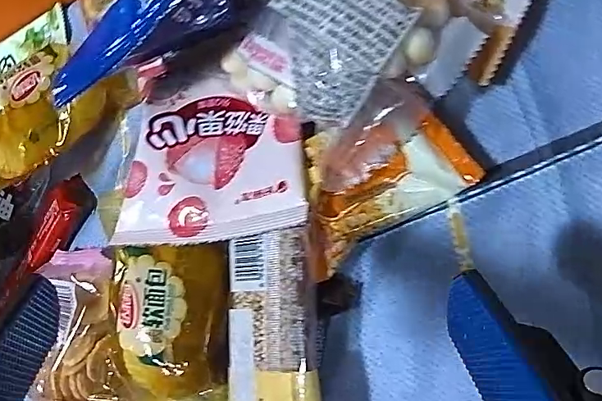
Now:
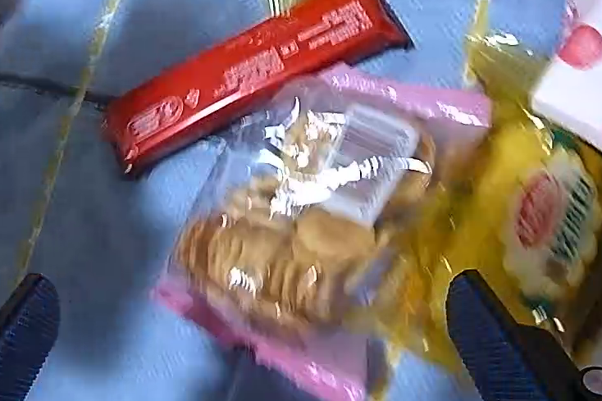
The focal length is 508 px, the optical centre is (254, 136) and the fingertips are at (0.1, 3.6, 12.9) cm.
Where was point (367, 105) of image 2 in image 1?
[54, 275]
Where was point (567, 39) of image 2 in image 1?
[130, 177]
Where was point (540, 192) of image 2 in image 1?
[126, 293]
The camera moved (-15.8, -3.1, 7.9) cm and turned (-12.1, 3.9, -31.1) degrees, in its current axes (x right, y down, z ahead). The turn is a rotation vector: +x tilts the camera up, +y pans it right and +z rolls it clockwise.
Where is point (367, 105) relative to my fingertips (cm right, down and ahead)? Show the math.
Match in image 1: (54, 275)
Lens distortion: too large to triangulate
Estimated depth: about 14.9 cm
Right of the camera = (x - centre x) * depth / focal length = (367 - 254) * 14.9 / 508 = 3.3 cm
Down from the camera = (y - centre y) * depth / focal length = (105 - 136) * 14.9 / 508 = -0.9 cm
Offset = (right, down, depth) - fingertips = (3.3, -0.9, 14.9) - (0.1, 3.6, 12.9) = (3.2, -4.5, 2.0) cm
Would closing now pinch that exact spot? no
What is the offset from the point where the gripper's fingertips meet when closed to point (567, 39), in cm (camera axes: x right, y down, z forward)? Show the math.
Match in image 1: (130, 177)
Lens distortion: too large to triangulate
Estimated depth: about 13.5 cm
Right of the camera: about 9.8 cm
Down from the camera: about -3.0 cm
Offset = (right, down, depth) - fingertips = (9.8, -3.0, 13.5) - (0.1, 3.6, 12.9) = (9.7, -6.6, 0.6) cm
Would closing now pinch that exact spot? no
